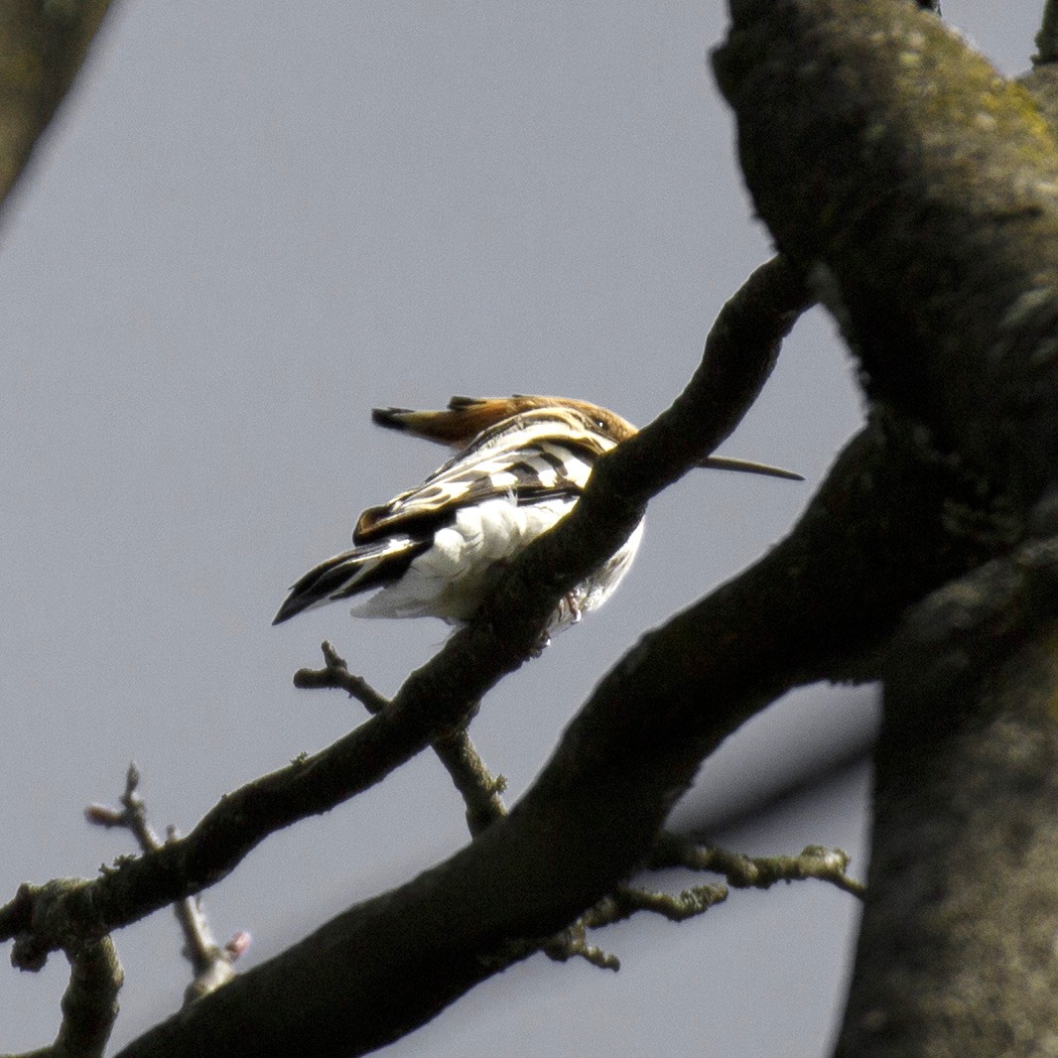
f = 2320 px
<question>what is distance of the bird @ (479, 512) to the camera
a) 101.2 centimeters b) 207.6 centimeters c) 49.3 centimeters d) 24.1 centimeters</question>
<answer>a</answer>
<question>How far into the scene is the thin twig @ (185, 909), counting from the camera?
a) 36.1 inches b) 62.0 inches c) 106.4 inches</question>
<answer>a</answer>
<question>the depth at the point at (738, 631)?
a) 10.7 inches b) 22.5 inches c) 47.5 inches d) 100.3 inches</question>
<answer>b</answer>
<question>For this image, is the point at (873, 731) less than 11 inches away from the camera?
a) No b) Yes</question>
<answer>a</answer>
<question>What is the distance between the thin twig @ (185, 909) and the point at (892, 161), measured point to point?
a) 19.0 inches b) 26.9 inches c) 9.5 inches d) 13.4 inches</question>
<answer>a</answer>
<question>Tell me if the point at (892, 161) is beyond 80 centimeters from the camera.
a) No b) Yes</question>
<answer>a</answer>
